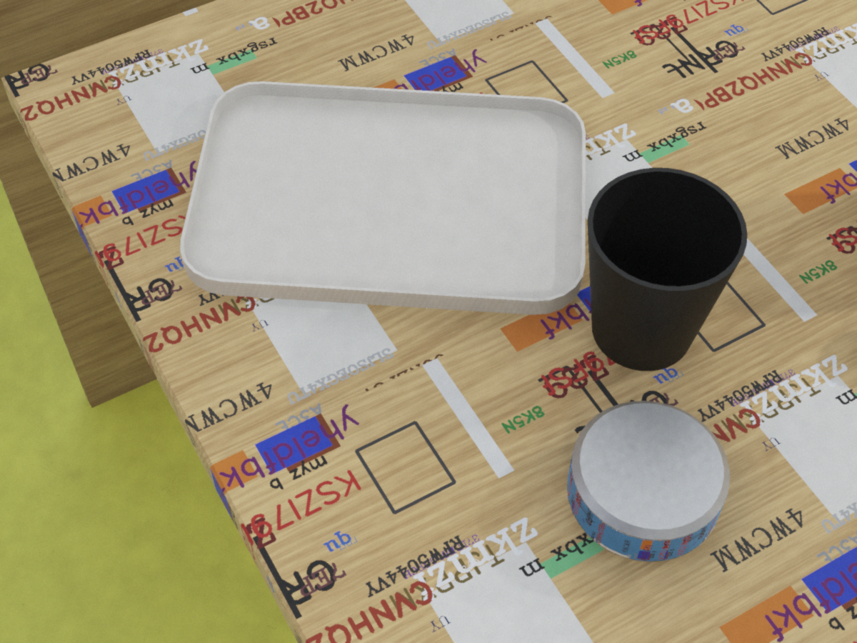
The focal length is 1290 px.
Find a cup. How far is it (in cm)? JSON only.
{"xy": [659, 248], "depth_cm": 77.3}
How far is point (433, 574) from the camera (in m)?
0.693
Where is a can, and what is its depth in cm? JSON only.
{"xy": [647, 481], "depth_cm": 68.7}
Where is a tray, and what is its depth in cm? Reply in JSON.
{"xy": [389, 198], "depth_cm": 84.2}
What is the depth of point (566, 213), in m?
0.835
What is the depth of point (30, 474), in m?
1.586
